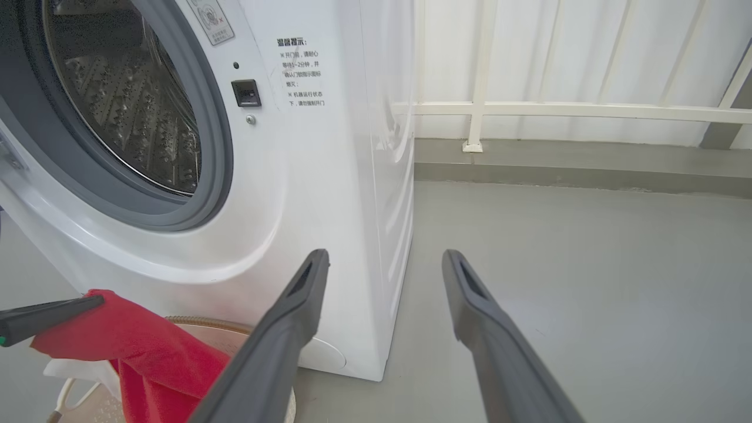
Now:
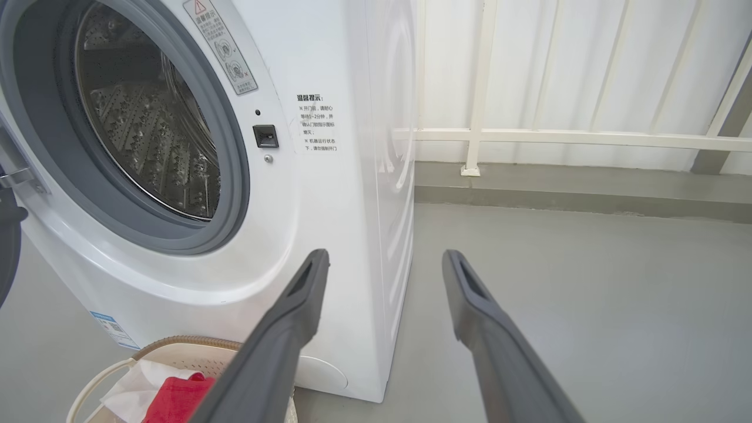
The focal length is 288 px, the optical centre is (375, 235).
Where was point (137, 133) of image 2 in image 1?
[121, 106]
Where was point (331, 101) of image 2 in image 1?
[316, 46]
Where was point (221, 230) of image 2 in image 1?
[205, 204]
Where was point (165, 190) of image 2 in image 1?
[153, 167]
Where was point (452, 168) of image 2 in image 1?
[453, 144]
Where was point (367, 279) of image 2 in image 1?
[363, 253]
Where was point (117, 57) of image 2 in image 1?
[95, 24]
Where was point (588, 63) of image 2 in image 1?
[597, 30]
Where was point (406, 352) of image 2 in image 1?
[406, 331]
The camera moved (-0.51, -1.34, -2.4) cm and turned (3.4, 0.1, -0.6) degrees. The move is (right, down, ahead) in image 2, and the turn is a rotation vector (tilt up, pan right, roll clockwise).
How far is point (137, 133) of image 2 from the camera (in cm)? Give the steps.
In image 1: (121, 106)
Lens distortion: too large to triangulate
Depth by eye ≈ 57.7 cm
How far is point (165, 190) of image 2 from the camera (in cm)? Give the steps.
In image 1: (153, 167)
Lens distortion: small
With the camera's turn undone = (153, 167) rotated by (-3.4, -0.1, 0.6) degrees = (156, 182)
Shift in x = 156 - 165 = -9 px, too small to triangulate
Depth by eye ≈ 60.1 cm
